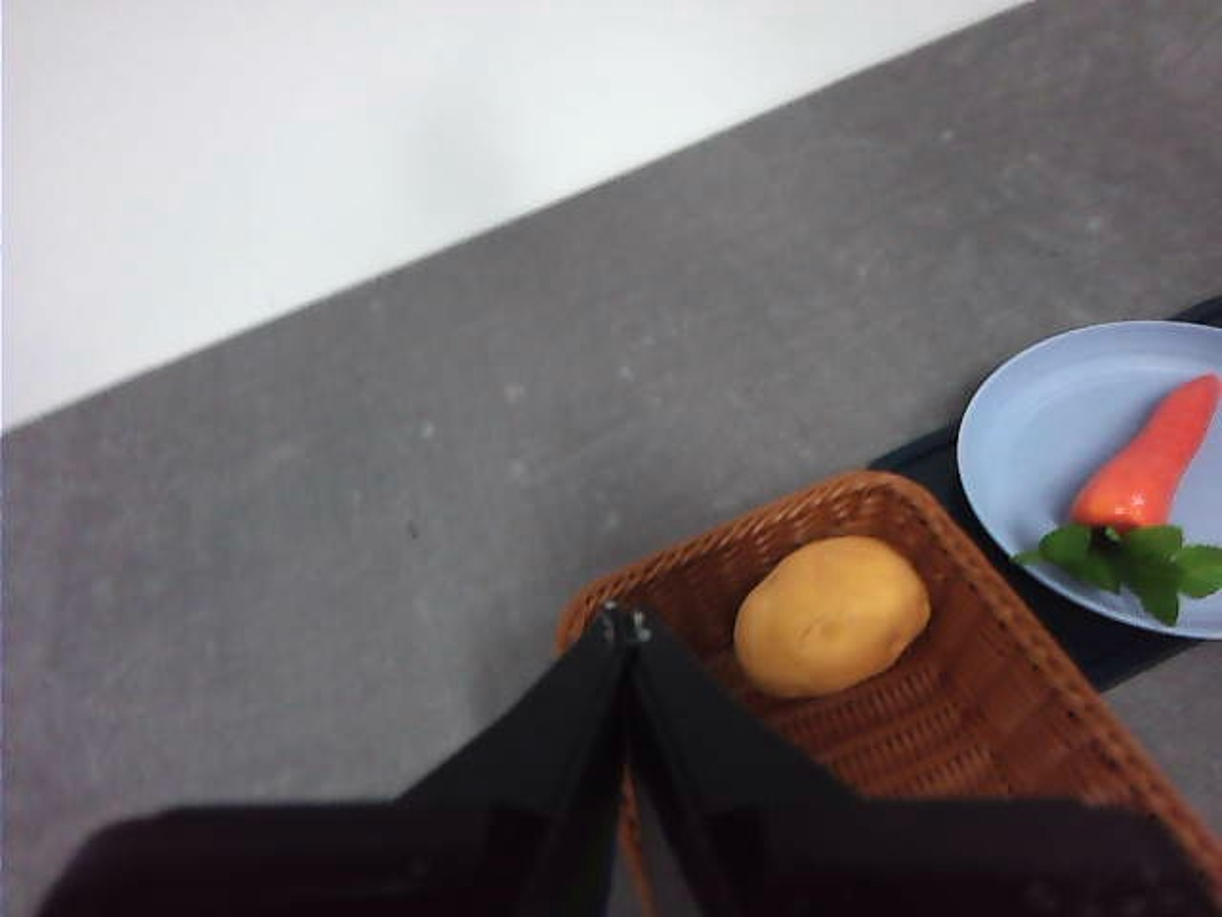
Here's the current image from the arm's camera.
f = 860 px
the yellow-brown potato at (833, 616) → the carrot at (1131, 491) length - 163 mm
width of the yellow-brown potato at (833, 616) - 89 mm
